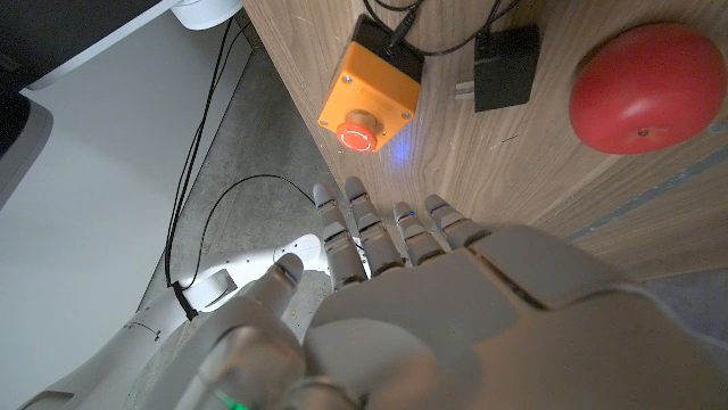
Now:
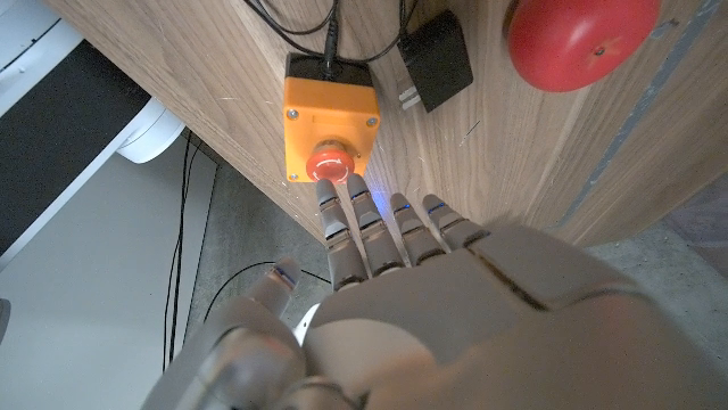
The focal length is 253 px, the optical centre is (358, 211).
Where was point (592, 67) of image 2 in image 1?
[630, 142]
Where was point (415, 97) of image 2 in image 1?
[470, 93]
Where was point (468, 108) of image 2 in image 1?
[513, 120]
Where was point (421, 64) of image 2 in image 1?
[490, 68]
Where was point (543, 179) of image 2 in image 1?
[550, 207]
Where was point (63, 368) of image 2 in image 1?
[79, 186]
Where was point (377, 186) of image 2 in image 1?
[402, 150]
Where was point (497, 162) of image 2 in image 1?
[517, 176]
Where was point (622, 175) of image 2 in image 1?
[620, 234]
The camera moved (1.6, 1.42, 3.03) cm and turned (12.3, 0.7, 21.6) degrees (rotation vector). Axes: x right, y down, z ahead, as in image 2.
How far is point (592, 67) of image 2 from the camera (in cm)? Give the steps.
Same point in image 1: (630, 142)
Lens distortion: small, but non-square pixels can throw off triangulation
Depth by eye ~ 17.2 cm
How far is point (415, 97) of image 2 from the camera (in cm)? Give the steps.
Same point in image 1: (470, 93)
Lens distortion: small, but non-square pixels can throw off triangulation
Depth by eye ~ 22.9 cm
